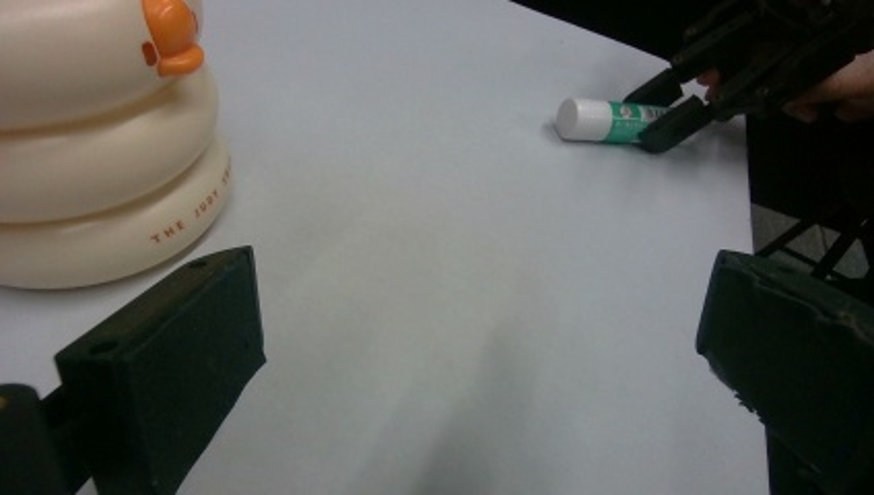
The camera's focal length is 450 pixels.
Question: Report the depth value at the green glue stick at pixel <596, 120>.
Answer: Approximately 27.9 cm.

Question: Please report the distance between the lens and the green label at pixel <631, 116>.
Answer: The green label at pixel <631, 116> sits about 28.5 cm away.

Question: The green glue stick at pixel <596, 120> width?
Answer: I'd say 2.4 cm.

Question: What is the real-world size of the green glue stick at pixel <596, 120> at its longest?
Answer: About 5.8 cm.

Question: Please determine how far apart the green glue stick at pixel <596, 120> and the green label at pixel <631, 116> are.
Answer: Roughly 2.6 cm.

